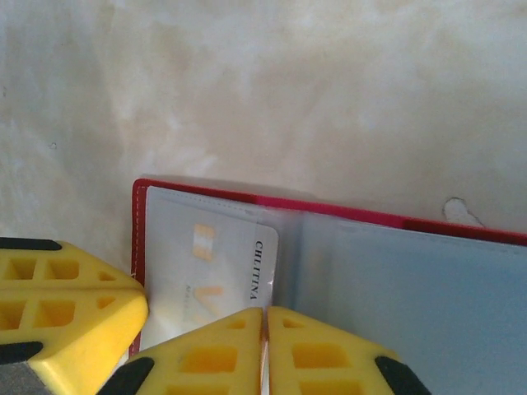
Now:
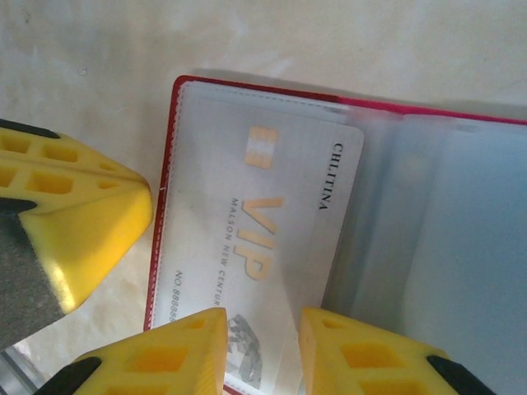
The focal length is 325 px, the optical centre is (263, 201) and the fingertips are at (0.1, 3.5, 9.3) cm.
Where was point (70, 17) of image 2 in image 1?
[39, 96]
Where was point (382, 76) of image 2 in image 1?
[286, 177]
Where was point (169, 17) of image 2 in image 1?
[119, 107]
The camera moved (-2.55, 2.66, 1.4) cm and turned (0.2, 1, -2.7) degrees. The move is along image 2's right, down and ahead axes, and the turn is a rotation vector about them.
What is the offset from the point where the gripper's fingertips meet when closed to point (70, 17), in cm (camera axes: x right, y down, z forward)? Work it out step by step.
Match in image 1: (39, 96)
Lens distortion: small
With the camera's turn undone = (39, 96) rotated by (-0.2, -1, 2.7) degrees = (36, 85)
Shift in y = 85 - 17 = 68 px
Pixels from centre = 85 - 201 = -116 px
Depth = (focal length · move down - pixels from centre · move ahead) / shift = (325 · 2.66 - (-116) · 1.4) / 68 = (864.5 - (-162.4)) / 68 = 1026.9 / 68 = 15.1 cm
Right of the camera = (x - centre x) · depth / focal length = (70 - 263) · 15.1 / 325 = -9.0 cm
Down from the camera = (y - centre y) · depth / focal length = (17 - 201) · 15.1 / 325 = -8.5 cm
Offset = (right, down, depth) - fingertips = (-9.0, -8.5, 15.1) - (0.1, 3.5, 9.3) = (-9.1, -12.0, 5.8) cm
Between the fingers? no
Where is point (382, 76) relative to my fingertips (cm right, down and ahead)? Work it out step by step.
Match in image 1: (286, 177)
Lens distortion: small
With the camera's turn undone = (286, 177) rotated by (-0.2, -1, 2.7) degrees = (281, 179)
Shift in y = 179 - 76 = 103 px
Pixels from centre = 179 - 201 = -22 px
Depth = (focal length · move down - pixels from centre · move ahead) / shift = (325 · 2.66 - (-22) · 1.4) / 103 = (864.5 - (-30.8)) / 103 = 895.3 / 103 = 8.7 cm
Right of the camera = (x - centre x) · depth / focal length = (382 - 263) · 8.7 / 325 = 3.2 cm
Down from the camera = (y - centre y) · depth / focal length = (76 - 201) · 8.7 / 325 = -3.3 cm
Offset = (right, down, depth) - fingertips = (3.2, -3.3, 8.7) - (0.1, 3.5, 9.3) = (3.1, -6.8, -0.6) cm
Between the fingers? no
